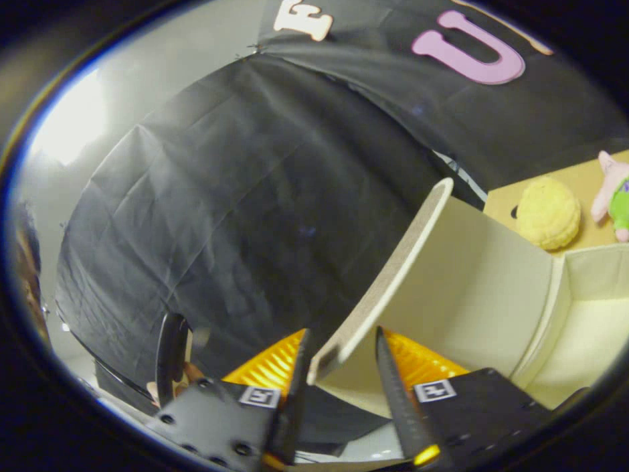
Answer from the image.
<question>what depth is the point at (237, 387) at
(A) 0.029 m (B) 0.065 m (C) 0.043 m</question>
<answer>B</answer>
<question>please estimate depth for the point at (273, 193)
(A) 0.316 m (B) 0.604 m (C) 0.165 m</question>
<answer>B</answer>
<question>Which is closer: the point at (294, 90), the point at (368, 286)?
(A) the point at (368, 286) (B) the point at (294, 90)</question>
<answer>A</answer>
